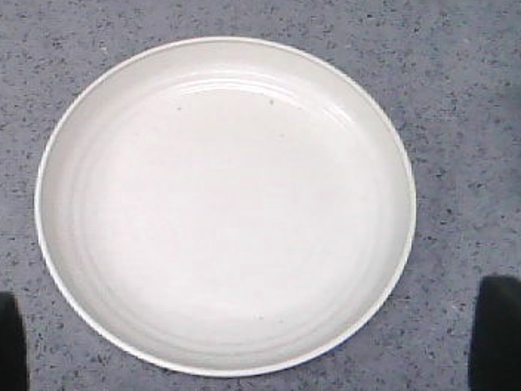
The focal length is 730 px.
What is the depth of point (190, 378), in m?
0.357
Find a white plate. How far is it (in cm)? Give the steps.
Position in the image: (225, 187)
Endpoints: (36, 206), (415, 206)
Apparent size = 415 − 36 = 379 px
Actual size ≈ 19.3 cm
Depth = focal length × actual size ÷ apparent size = 730 × 19.3 ÷ 379 = 37.2 cm
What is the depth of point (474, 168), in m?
0.428
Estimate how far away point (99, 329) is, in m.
0.340
